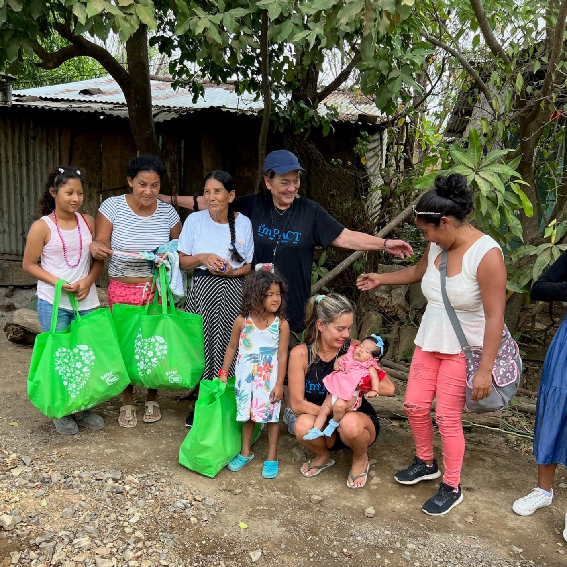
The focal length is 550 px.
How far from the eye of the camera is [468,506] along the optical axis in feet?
10.0

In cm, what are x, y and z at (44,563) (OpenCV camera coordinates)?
(-107, 126, 249)

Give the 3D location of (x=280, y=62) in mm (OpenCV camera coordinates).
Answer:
(-33, -2116, 5285)

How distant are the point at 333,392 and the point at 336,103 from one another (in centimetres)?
571

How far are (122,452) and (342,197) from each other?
385cm

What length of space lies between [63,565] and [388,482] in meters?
1.79

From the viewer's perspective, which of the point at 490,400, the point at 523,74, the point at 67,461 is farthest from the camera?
the point at 523,74

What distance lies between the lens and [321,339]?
128 inches

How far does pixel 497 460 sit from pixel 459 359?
1158 mm

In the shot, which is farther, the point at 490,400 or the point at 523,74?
the point at 523,74

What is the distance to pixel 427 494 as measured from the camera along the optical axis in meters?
3.14

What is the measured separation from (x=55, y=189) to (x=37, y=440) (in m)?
1.63

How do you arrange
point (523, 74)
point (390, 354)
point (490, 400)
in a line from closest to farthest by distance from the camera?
point (490, 400) < point (523, 74) < point (390, 354)

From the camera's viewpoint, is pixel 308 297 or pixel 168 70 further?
pixel 168 70

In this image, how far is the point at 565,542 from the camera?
9.08ft

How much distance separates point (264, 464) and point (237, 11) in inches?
107

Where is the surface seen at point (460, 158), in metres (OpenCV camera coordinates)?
(1.01, -0.71, 3.14)

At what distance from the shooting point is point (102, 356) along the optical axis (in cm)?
344

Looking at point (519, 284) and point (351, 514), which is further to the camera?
point (519, 284)

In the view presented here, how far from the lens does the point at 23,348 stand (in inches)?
220

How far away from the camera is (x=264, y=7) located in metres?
3.06

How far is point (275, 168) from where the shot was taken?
3.36 meters

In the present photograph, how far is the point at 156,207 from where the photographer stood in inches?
147
